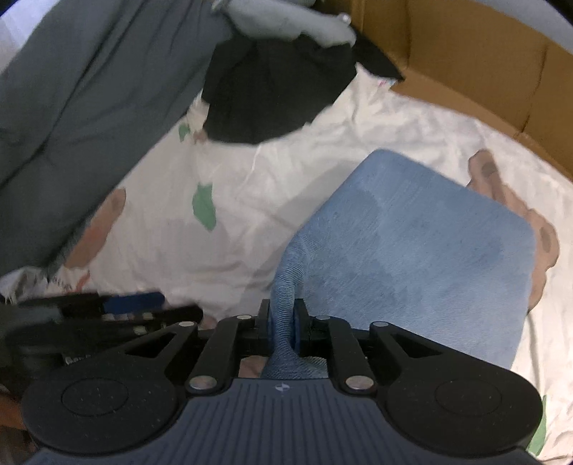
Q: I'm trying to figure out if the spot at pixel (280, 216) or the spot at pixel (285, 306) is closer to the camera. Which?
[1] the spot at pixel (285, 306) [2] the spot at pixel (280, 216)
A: 1
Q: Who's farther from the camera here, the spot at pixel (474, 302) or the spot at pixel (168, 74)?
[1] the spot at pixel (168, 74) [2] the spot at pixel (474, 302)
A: 1
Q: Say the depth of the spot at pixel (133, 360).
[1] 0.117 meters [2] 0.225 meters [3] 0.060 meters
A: 3
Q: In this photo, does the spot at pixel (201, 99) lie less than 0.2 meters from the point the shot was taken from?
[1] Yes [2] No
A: 2
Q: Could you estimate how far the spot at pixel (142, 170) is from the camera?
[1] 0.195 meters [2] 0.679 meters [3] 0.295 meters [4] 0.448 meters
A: 4
